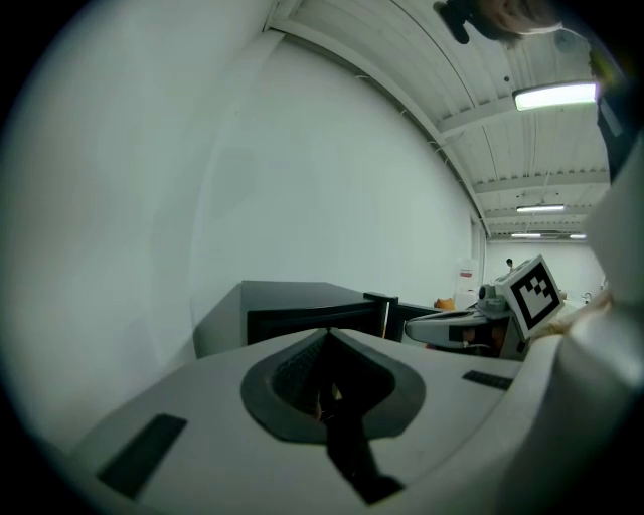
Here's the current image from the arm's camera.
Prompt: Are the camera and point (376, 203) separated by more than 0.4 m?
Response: Yes.

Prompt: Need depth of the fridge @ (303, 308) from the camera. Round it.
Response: In camera coordinates, the fridge @ (303, 308) has a depth of 0.29 m.

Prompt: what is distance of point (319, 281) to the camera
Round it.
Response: The distance from the camera to point (319, 281) comes out to 0.71 m.

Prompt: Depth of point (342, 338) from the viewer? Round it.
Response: The distance from the camera to point (342, 338) is 0.09 m.

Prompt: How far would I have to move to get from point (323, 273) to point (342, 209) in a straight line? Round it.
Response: Point (342, 209) lies at a distance from point (323, 273) of about 0.34 m.

